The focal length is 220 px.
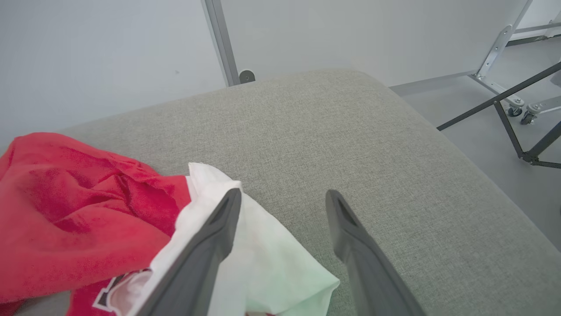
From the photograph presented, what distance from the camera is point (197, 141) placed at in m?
0.256

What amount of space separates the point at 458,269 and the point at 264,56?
1.982 ft

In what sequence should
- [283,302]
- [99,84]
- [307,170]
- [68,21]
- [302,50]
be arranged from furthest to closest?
[302,50], [99,84], [68,21], [307,170], [283,302]

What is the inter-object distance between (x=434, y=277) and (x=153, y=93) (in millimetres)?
616

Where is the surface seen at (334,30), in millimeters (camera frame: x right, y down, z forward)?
(154, -362, 607)

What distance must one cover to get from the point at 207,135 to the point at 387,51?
2.327ft

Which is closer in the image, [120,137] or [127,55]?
[120,137]

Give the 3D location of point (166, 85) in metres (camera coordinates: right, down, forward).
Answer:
(-0.275, -0.177, 0.526)

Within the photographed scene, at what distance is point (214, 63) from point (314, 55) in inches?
11.76

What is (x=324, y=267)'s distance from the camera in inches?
6.23

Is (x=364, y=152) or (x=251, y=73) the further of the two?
(x=251, y=73)

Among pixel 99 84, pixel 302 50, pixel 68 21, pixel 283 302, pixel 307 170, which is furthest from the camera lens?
pixel 302 50

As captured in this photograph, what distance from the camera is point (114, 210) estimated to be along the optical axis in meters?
0.160

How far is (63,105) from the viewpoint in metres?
0.487

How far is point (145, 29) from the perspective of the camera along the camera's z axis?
0.432 m

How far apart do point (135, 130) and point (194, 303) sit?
28.8cm

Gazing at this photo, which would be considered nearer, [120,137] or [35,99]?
[120,137]

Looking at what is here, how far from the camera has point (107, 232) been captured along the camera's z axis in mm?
144

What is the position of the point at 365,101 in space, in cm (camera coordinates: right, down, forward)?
(11.9, -7.9, 30.1)

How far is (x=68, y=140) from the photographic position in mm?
229

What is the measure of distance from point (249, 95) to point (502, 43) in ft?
3.581

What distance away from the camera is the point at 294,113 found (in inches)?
11.20

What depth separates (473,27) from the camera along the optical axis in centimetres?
73.3
